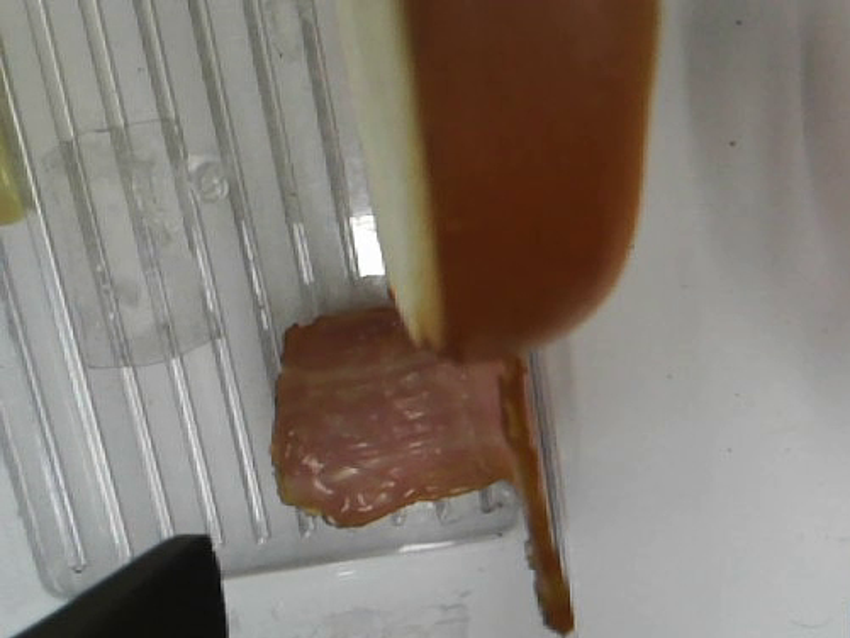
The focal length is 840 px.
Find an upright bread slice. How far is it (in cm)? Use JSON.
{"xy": [511, 153], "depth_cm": 6.2}
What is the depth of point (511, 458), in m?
0.174
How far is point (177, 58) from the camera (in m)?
0.181
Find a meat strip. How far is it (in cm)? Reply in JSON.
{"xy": [392, 433], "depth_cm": 18.2}
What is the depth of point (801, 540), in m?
0.213
